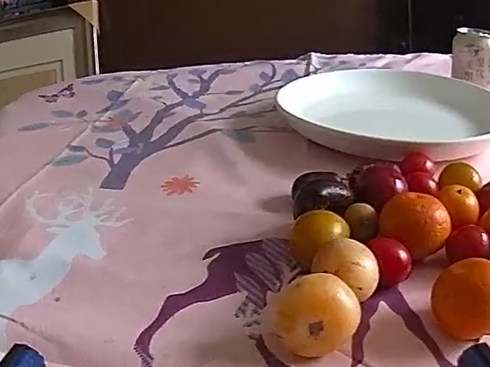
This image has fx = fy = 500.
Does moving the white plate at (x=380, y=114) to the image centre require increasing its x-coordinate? no
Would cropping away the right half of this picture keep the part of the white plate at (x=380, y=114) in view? no
